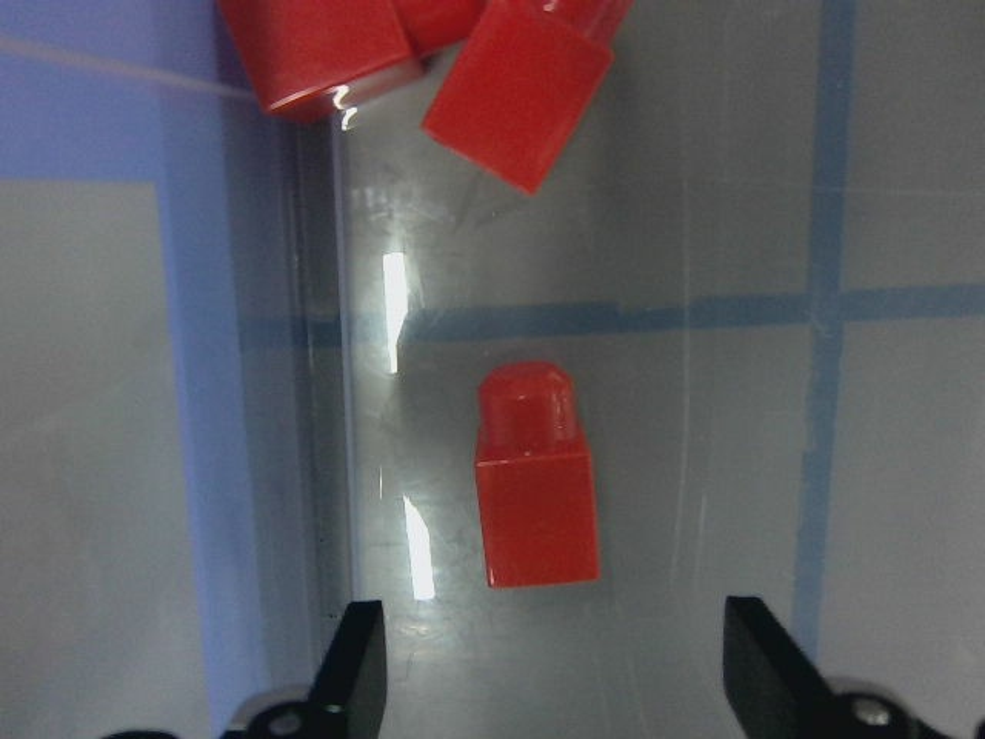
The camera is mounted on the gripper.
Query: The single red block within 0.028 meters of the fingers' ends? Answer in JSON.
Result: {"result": false}
